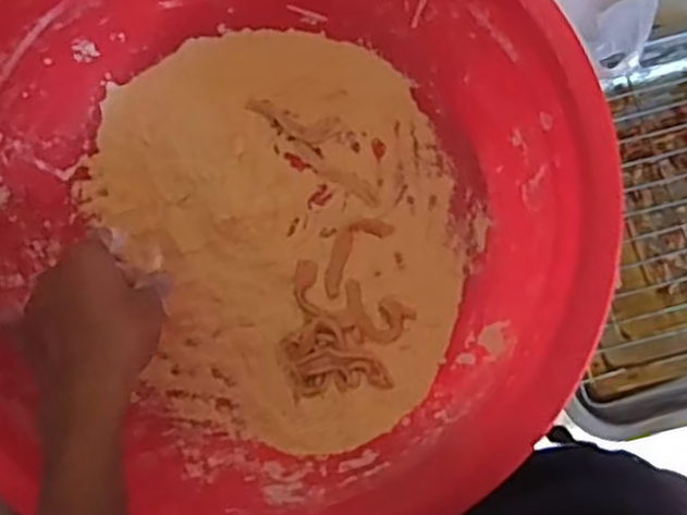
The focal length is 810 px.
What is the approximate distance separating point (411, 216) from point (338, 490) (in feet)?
0.729

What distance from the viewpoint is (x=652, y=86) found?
2.169 feet

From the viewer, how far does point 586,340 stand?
0.478m

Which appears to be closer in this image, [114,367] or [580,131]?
[114,367]

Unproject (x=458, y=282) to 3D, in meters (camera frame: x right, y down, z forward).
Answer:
(0.089, 0.018, 0.631)

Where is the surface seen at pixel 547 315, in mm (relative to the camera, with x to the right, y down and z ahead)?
(127, 35, 514)

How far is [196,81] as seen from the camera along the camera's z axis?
2.124 ft

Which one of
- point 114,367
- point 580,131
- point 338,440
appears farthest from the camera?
point 338,440

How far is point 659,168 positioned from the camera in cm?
65.1

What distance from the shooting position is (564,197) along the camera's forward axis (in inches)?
20.69

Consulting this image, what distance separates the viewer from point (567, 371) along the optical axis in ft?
1.563

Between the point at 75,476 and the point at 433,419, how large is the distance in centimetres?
24.5

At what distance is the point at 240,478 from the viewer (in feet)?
1.861

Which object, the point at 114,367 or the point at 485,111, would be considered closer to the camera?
the point at 114,367

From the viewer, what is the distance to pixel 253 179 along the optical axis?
641 millimetres

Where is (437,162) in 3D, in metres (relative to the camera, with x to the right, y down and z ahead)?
(0.075, -0.077, 0.650)

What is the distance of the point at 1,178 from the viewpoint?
578 mm

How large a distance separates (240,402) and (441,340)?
160mm

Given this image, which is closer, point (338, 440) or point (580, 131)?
point (580, 131)

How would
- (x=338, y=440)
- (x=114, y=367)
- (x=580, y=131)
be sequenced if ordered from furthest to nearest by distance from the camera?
(x=338, y=440)
(x=580, y=131)
(x=114, y=367)

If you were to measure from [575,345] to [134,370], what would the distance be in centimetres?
25.2

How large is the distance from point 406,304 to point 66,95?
0.304m

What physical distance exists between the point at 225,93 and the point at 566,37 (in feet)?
0.921
